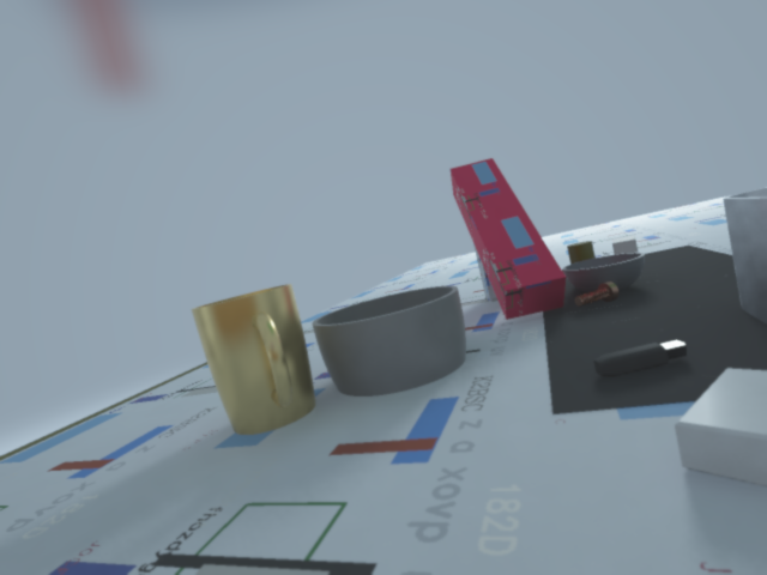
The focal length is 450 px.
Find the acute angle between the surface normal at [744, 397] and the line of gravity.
0°

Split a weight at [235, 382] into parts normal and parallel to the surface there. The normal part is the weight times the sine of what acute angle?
4°

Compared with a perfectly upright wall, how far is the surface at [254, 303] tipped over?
0°

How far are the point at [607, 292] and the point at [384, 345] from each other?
24.4 cm

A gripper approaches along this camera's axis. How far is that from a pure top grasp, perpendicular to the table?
85°

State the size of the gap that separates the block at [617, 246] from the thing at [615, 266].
17.4 cm

